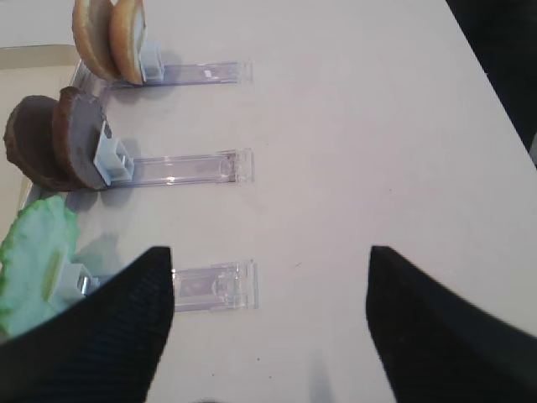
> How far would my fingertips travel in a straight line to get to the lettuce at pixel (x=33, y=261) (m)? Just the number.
0.221
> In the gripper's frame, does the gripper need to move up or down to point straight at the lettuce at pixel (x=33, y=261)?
down
